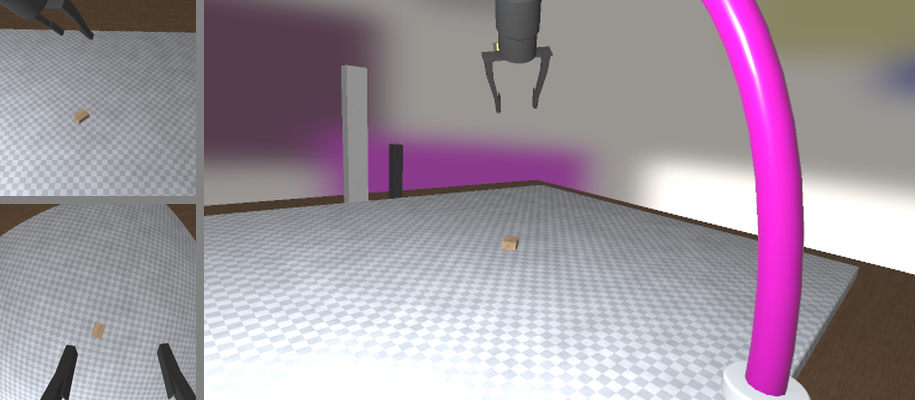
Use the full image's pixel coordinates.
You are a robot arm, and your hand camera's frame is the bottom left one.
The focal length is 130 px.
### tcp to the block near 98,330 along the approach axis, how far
That'd be 0.210 meters.

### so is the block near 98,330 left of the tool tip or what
yes

